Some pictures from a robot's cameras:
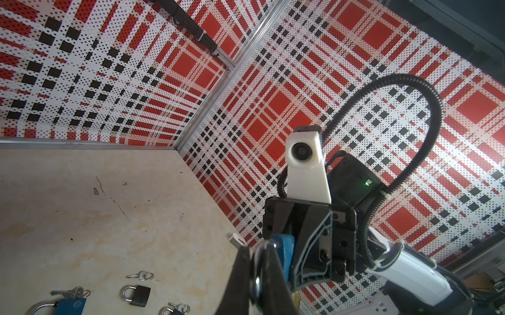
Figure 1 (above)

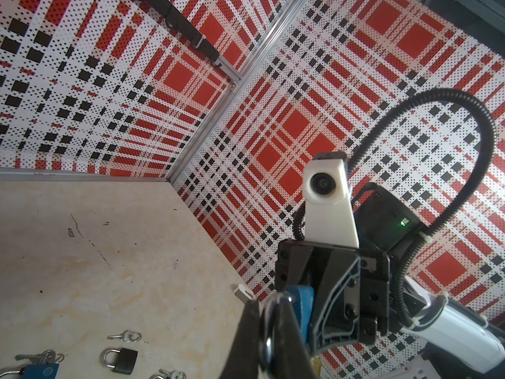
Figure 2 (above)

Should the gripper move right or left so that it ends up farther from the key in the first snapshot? right
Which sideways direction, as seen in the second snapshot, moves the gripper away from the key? right
